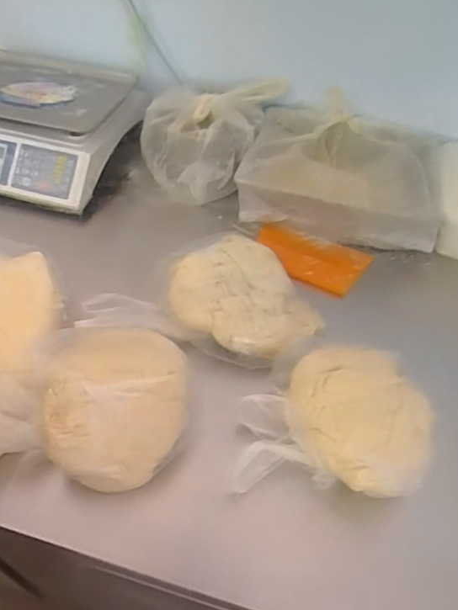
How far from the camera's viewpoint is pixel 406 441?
0.51 metres

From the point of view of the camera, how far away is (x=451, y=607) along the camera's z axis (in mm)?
619

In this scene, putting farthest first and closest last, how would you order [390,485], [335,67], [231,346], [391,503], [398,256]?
1. [335,67]
2. [398,256]
3. [391,503]
4. [231,346]
5. [390,485]

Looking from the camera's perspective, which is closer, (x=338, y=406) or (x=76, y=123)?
(x=338, y=406)

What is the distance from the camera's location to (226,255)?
0.71 metres

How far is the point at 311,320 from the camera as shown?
0.67m

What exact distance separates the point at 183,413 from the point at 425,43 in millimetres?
912

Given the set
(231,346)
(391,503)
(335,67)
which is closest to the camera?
(231,346)

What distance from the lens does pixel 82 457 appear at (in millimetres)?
492

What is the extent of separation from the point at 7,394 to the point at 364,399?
386mm

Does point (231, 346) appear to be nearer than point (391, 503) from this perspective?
Yes

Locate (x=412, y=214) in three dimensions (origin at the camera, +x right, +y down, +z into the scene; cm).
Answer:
(27.7, -13.8, 73.0)

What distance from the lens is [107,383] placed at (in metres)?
0.52

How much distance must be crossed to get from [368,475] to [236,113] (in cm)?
63.1

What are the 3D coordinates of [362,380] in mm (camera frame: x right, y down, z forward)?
(155, 88, 557)

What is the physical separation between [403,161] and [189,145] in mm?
359

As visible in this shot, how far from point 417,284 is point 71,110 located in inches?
26.61

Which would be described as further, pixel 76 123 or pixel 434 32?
pixel 434 32

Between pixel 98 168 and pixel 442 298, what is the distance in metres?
0.63

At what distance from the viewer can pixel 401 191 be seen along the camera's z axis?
751 millimetres

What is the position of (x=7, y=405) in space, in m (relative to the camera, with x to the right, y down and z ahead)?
(-0.232, 0.106, 0.506)

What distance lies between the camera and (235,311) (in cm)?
65.2

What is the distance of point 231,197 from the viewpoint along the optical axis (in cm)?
89.0
